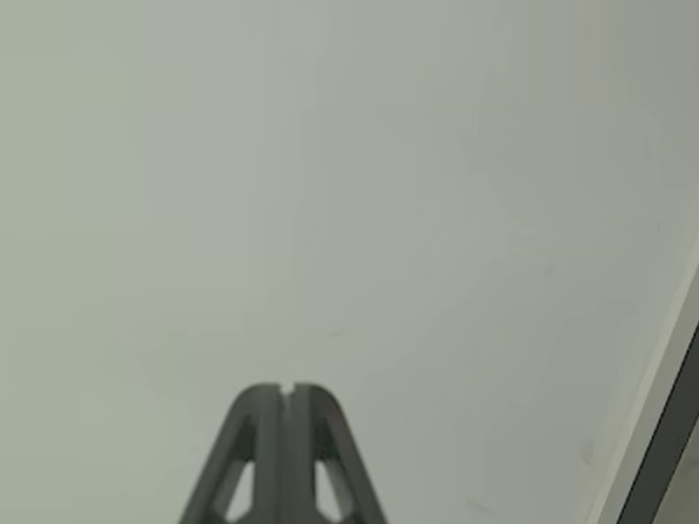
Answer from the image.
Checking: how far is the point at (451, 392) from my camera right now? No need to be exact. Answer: Around 81 cm.
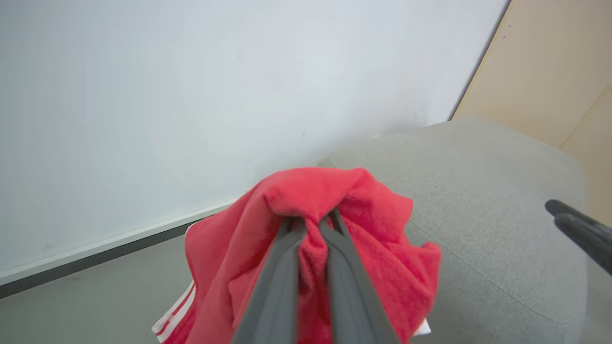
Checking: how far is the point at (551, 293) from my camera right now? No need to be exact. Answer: Around 33 cm.
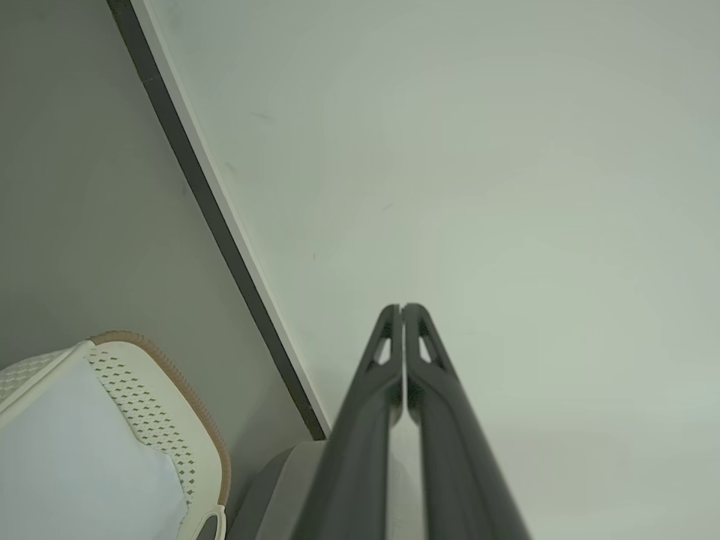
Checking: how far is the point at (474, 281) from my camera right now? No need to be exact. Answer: Around 74 cm.
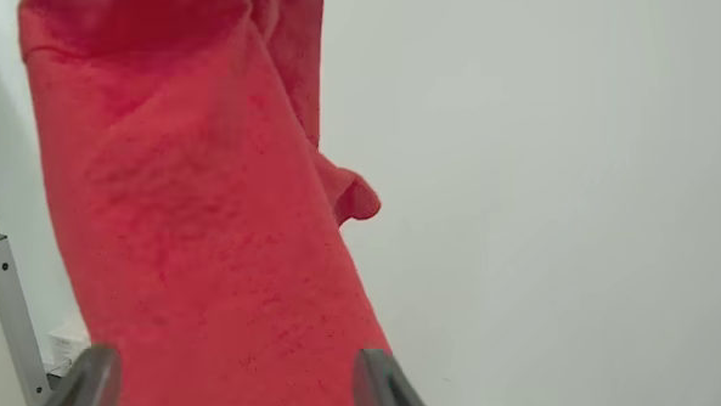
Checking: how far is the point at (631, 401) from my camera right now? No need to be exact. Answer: Around 68 cm.
